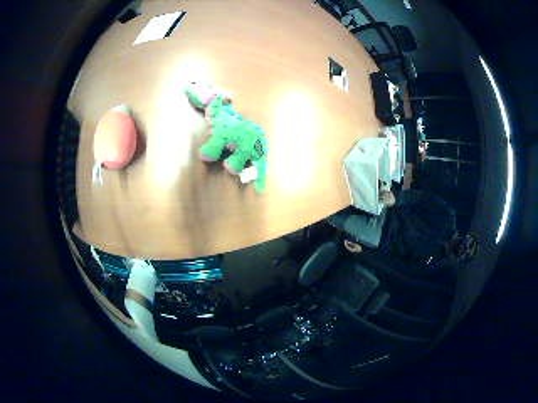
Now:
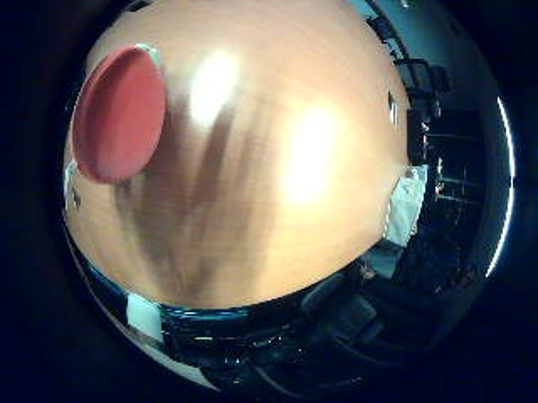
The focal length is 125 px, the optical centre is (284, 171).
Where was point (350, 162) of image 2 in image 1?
[264, 129]
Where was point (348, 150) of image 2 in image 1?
[259, 120]
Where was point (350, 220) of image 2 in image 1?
[285, 180]
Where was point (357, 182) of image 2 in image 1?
[280, 145]
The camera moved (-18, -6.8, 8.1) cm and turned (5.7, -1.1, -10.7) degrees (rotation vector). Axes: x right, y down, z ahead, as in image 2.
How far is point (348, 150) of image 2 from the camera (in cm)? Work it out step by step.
Match in image 1: (259, 120)
Lens distortion: too large to triangulate
Estimated depth ~ 25.6 cm
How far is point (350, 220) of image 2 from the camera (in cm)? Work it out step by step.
Match in image 1: (285, 180)
Lens distortion: too large to triangulate
Estimated depth ~ 30.6 cm
